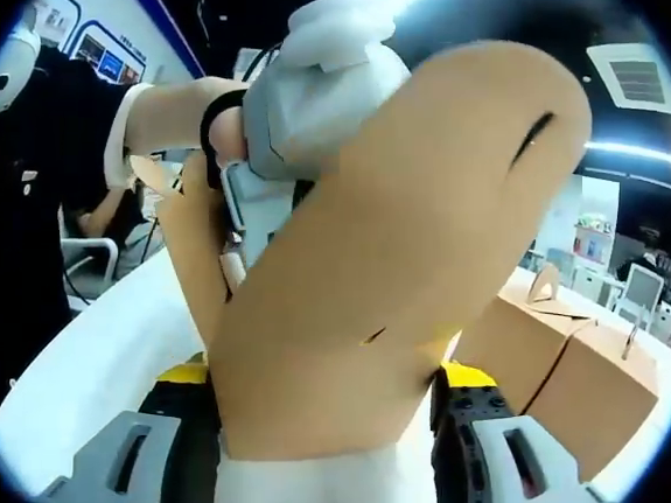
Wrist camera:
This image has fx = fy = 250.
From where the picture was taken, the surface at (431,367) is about 3.6 inches away.
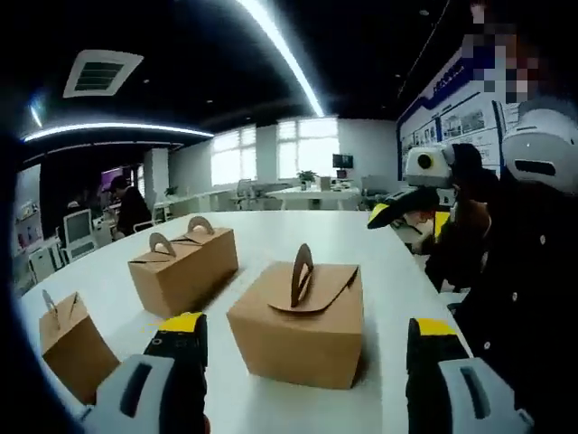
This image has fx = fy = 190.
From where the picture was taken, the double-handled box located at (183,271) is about 8.5 inches away.
